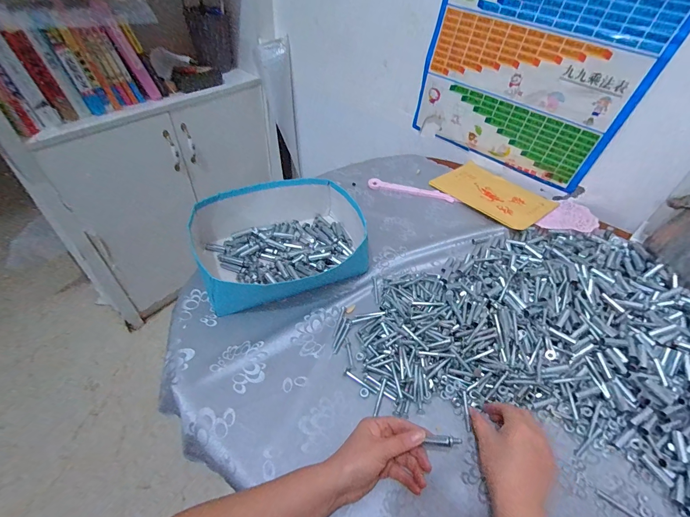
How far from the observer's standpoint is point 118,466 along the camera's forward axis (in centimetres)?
102.6

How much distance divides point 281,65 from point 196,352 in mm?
1089

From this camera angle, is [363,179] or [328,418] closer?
[328,418]

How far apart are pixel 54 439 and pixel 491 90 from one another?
1674 millimetres

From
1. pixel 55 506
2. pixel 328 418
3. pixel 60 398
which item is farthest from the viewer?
pixel 60 398

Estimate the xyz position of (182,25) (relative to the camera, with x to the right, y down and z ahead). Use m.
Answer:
(-0.558, -0.802, 1.126)

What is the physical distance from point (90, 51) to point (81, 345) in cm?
104.5

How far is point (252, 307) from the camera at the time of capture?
0.559 metres

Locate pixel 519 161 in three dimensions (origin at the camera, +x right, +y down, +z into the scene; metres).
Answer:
(0.453, -0.251, 0.852)

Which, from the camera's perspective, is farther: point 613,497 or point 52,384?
point 52,384

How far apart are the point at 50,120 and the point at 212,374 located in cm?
90.6

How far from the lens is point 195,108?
1090 millimetres

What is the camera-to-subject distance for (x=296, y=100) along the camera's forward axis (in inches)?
50.27

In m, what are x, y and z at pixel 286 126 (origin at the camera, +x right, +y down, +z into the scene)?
(-0.239, -0.540, 1.340)

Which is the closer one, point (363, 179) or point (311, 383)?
point (311, 383)

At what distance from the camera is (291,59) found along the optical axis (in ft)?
3.871

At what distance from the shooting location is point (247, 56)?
4.032 feet

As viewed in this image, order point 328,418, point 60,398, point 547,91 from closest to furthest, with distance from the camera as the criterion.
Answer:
1. point 328,418
2. point 547,91
3. point 60,398

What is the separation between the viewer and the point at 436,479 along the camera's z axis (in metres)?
0.408

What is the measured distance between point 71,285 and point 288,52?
1.332 m

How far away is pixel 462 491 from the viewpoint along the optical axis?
0.399 metres

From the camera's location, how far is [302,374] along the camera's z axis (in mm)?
487

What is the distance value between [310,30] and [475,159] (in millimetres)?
695
